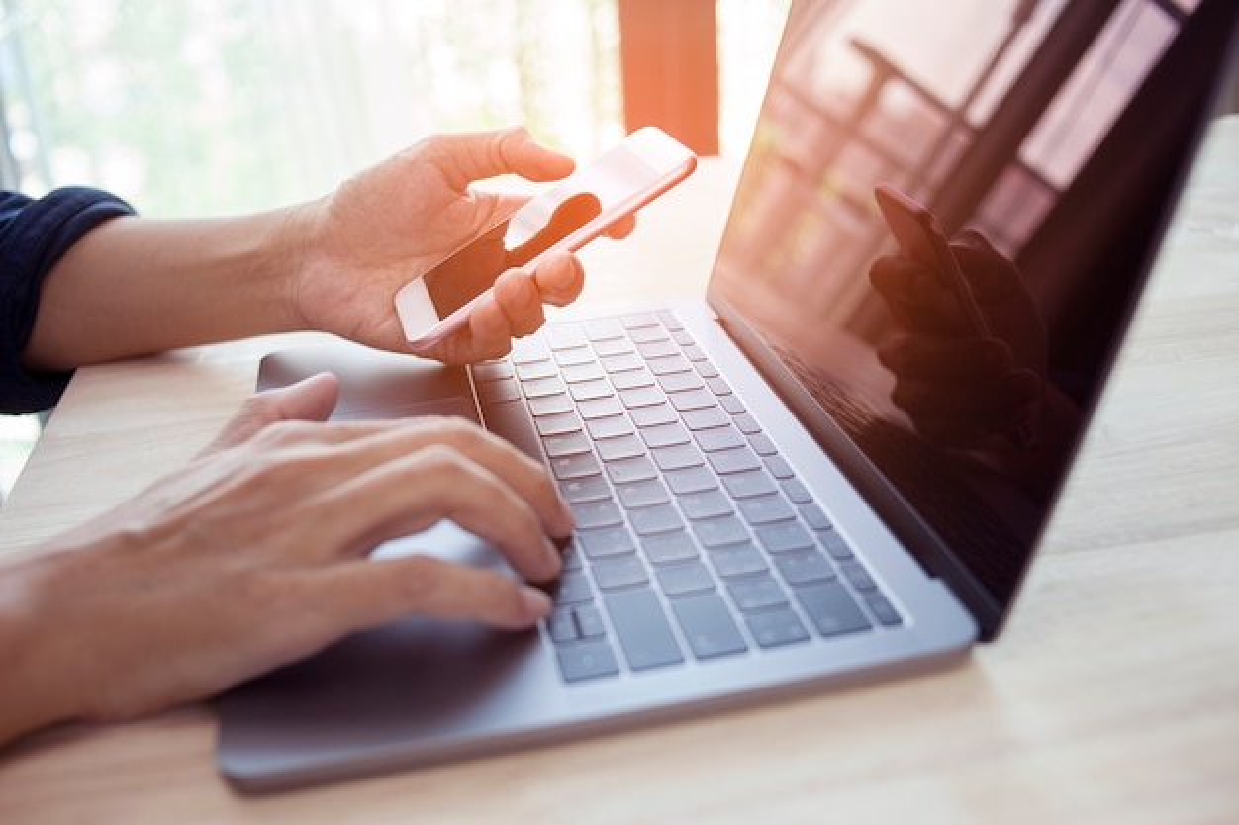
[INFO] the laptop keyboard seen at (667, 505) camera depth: 77 cm
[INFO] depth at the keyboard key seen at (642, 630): 69 cm
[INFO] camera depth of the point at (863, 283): 81 cm
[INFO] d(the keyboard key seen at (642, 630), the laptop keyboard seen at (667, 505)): 10 cm
